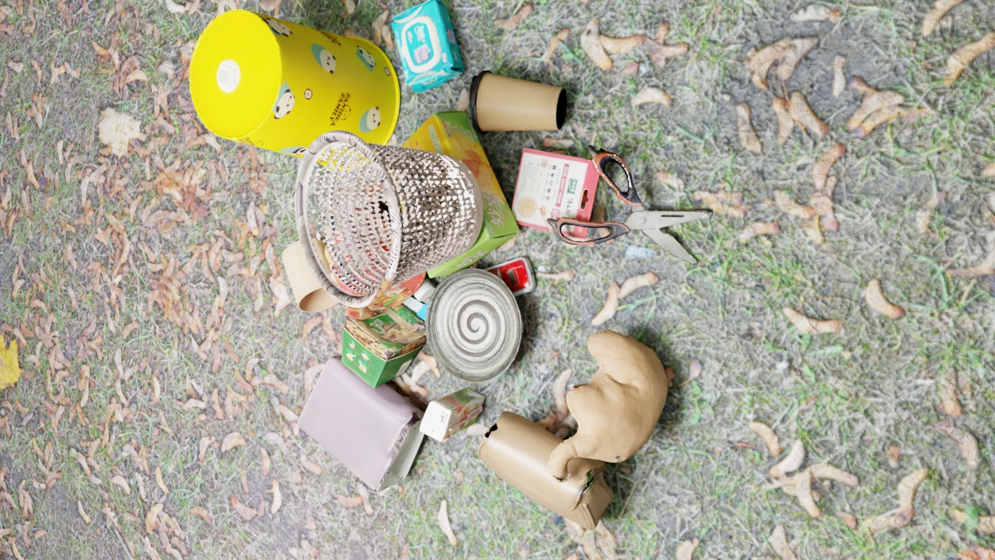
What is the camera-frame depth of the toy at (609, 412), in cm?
96.2
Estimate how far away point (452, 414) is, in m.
1.083
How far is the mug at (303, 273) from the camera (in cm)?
122.4
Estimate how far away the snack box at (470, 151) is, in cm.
109.4
